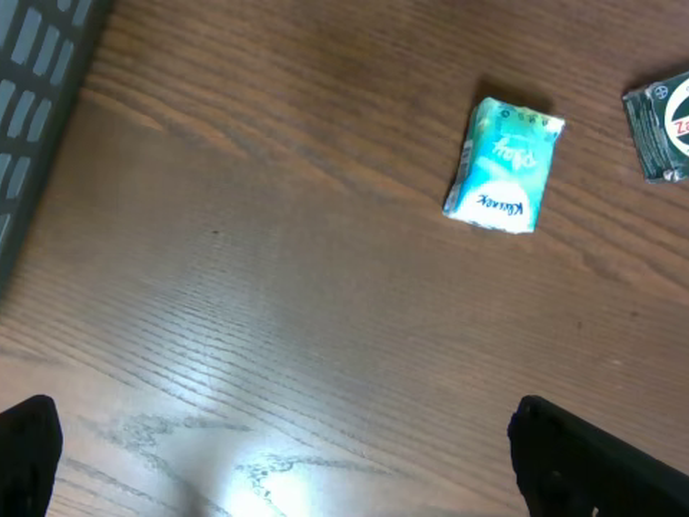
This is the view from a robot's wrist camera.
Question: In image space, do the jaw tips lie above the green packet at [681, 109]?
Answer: no

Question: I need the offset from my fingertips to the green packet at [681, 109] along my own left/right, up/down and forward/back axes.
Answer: right by 24.7 cm, up by 3.0 cm, forward by 22.7 cm

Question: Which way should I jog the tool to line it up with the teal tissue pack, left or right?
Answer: right

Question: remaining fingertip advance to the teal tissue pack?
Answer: 21.2 cm

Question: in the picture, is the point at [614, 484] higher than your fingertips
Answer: no

